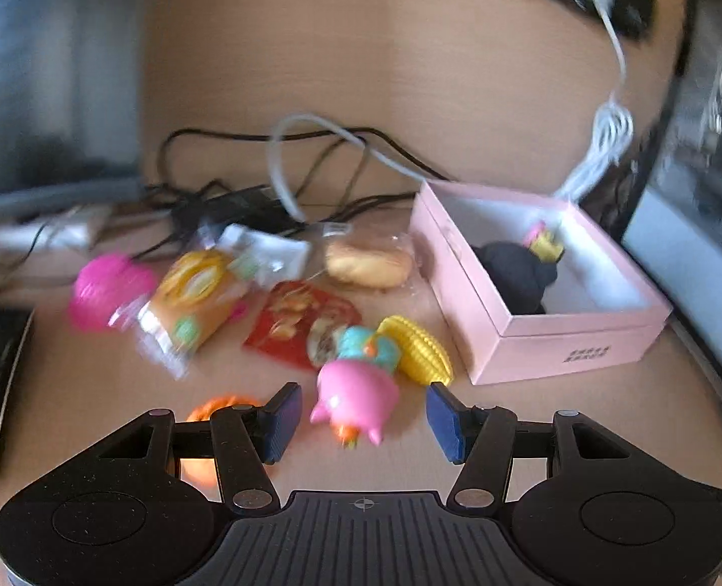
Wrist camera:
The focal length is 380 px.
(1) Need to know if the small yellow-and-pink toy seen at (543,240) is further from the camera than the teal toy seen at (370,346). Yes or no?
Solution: yes
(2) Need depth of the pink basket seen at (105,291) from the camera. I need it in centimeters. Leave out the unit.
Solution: 23.1
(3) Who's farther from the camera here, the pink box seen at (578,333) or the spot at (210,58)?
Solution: spot at (210,58)
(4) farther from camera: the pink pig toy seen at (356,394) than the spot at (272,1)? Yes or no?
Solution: no
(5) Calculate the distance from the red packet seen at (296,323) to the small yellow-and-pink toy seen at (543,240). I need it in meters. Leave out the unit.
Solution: 0.253
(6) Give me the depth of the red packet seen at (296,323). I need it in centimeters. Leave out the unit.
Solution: 24.8
